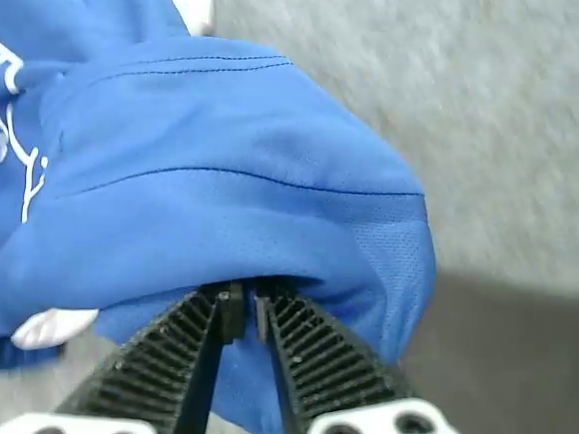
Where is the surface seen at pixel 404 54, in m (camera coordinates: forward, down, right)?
(0.248, -0.088, 0.062)

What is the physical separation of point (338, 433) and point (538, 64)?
245mm

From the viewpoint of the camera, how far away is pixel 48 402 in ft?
0.843

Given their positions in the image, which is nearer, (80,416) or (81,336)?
(80,416)

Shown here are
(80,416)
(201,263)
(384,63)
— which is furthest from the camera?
(384,63)

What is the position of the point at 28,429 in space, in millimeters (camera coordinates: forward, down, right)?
(70, 33, -41)

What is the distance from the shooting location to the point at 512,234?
25.4 centimetres

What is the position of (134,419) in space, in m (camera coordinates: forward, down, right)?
(0.078, 0.035, -0.027)

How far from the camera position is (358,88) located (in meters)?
0.248

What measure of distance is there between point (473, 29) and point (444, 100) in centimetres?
4.0

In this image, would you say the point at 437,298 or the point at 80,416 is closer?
the point at 80,416

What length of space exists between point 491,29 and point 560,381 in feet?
0.647

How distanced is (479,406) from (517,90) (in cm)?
17.5

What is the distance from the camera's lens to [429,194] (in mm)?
252

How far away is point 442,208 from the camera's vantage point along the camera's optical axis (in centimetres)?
25.2

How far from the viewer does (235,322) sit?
119 mm

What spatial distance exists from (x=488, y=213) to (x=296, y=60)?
13.3 centimetres

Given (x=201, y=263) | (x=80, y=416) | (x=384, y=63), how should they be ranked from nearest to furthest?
(x=80, y=416)
(x=201, y=263)
(x=384, y=63)

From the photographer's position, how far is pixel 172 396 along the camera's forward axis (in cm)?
8.3

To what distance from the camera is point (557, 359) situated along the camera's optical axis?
0.260 meters

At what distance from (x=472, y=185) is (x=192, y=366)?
206mm

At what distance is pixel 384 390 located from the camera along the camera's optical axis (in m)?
0.084
